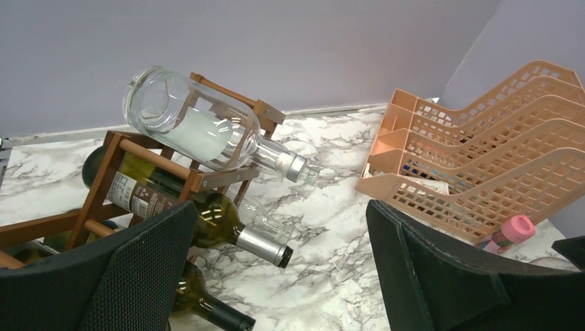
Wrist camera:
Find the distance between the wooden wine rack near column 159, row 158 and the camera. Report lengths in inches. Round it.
13 inches.

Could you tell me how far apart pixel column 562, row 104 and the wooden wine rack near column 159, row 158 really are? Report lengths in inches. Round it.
27 inches.

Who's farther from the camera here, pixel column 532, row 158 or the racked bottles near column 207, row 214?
Pixel column 532, row 158.

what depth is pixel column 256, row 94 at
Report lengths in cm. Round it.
74 centimeters.

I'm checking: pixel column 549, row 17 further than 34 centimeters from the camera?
Yes.

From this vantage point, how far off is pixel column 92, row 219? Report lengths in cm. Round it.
35 centimeters.

